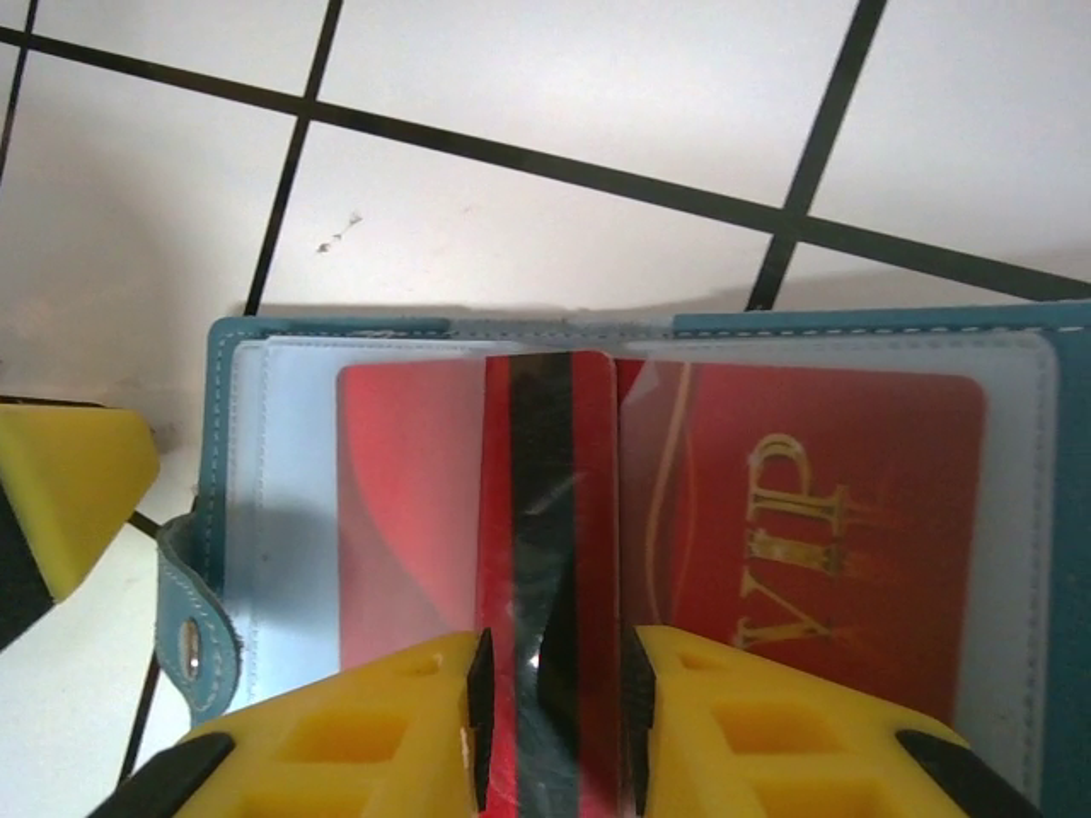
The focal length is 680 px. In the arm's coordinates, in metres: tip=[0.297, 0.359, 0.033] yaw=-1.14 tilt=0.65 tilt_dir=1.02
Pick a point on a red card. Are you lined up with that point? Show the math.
Red card: at (546, 462)
Going straight down, the gripper lands at: (559, 664)
Gap right in the picture ≈ -0.002 m
Gap up in the picture ≈ 0.027 m
Picture right, in the arm's axes = (cos(yaw), sin(yaw)) = (cos(-1.14), sin(-1.14)) = (0.418, -0.909)
Picture up, in the arm's axes = (-sin(yaw), cos(yaw)) = (0.909, 0.418)
Move = gap right × picture right + gap up × picture up = -0.002 × (0.418, -0.909) + 0.027 × (0.909, 0.418) = (0.024, 0.013) m
Target = tip + move = (0.297, 0.359) + (0.024, 0.013) = (0.321, 0.372) m
Distance to move = √(0.024² + 0.013²) = 0.027 m
Lined up (within 0.02 m)? 0.027 ≥ 0.02, so no
